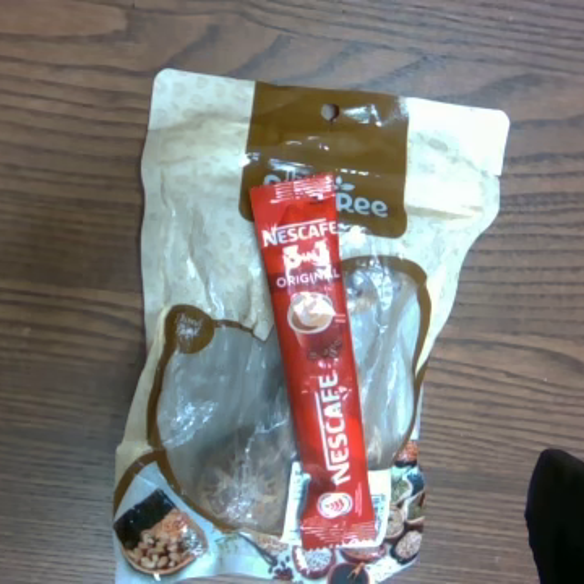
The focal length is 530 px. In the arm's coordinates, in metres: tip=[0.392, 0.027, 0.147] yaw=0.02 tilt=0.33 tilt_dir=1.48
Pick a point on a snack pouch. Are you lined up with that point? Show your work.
Snack pouch: at (244, 135)
Spot straight below the gripper: (227, 332)
Error right in the image ~ 0.006 m
Error up in the image ~ 0.083 m
Image right, in the arm's axes = (cos(yaw), sin(yaw)) = (cos(0.02), sin(0.02)) = (1.000, 0.020)
Image up, in the arm's axes = (-sin(yaw), cos(yaw)) = (-0.020, 1.000)
Move = error right * image right + error up * image up = 0.006 * (1.000, 0.020) + 0.083 * (-0.020, 1.000) = (0.004, 0.083) m
Goal = tip + move = (0.392, 0.027) + (0.004, 0.083) = (0.396, 0.110) m
Distance to move = sqrt(0.004**2 + 0.083**2) = 0.083 m
Lined up (within 0.02 m)? 0.083 >= 0.02, so no
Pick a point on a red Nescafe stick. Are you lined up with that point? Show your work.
Red Nescafe stick: at (294, 205)
Spot straight below the gripper: (227, 332)
Error right in the image ~ 0.025 m
Error up in the image ~ 0.054 m
Image right, in the arm's axes = (cos(yaw), sin(yaw)) = (cos(0.02), sin(0.02)) = (1.000, 0.020)
Image up, in the arm's axes = (-sin(yaw), cos(yaw)) = (-0.020, 1.000)
Move = error right * image right + error up * image up = 0.025 * (1.000, 0.020) + 0.054 * (-0.020, 1.000) = (0.024, 0.054) m
Goal = tip + move = (0.392, 0.027) + (0.024, 0.054) = (0.416, 0.081) m
Distance to move = sqrt(0.024**2 + 0.054**2) = 0.059 m
Lined up (within 0.02 m)? 0.059 >= 0.02, so no
